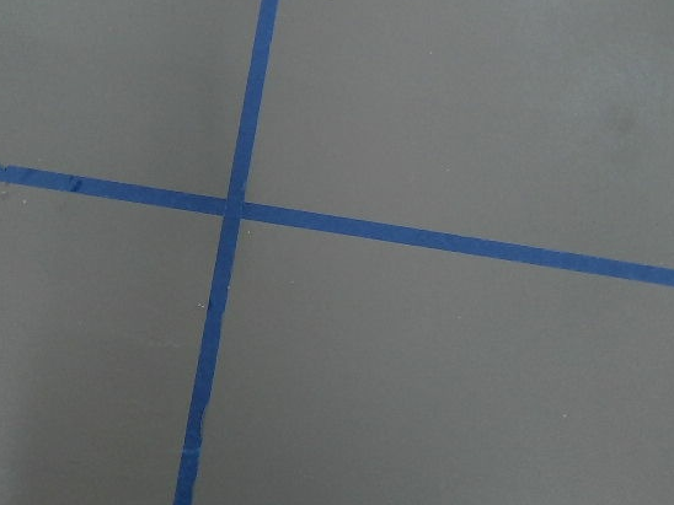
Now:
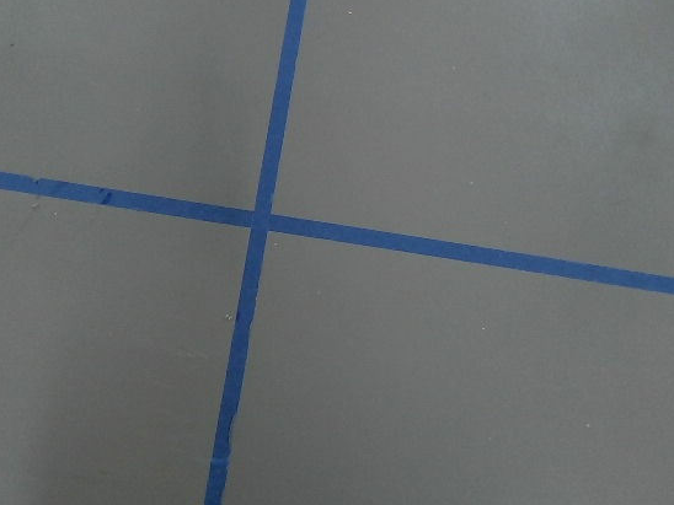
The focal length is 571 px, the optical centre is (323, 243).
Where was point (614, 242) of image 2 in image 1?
[592, 230]
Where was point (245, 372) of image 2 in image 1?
[217, 362]
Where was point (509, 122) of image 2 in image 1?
[487, 108]
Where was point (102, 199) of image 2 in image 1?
[72, 187]
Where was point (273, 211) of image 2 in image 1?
[246, 199]
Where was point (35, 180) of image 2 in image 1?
[3, 167]
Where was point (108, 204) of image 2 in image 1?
[79, 192]
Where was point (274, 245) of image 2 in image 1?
[247, 233]
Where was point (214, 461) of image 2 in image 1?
[186, 452]
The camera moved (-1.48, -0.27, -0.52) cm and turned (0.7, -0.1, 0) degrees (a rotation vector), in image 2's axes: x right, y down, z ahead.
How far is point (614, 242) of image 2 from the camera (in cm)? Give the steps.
Match in image 1: (592, 230)
Lens distortion: small
With the camera's turn undone = (592, 230) rotated by (-0.7, 0.1, 0) degrees = (593, 237)
Parallax in x = 593 - 614 = -21 px
Pixels from centre = 593 - 323 = 270 px
Depth = (focal length * move right - pixels from centre * move ahead) / parallax = (571 * (-1.48) - 270 * (-0.52)) / (-21) = (-845.08 - (-140.4)) / (-21) = -704.68 / (-21) = 33.6 cm
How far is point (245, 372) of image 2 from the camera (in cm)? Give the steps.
Match in image 1: (217, 362)
Lens distortion: small
With the camera's turn undone = (217, 362) rotated by (-0.7, 0.1, 0) degrees = (218, 369)
Parallax in x = 218 - 245 = -27 px
Pixels from centre = 218 - 323 = -105 px
Depth = (focal length * move right - pixels from centre * move ahead) / parallax = (571 * (-1.48) - (-105) * (-0.52)) / (-27) = (-845.08 - 54.6) / (-27) = -899.68 / (-27) = 33.3 cm
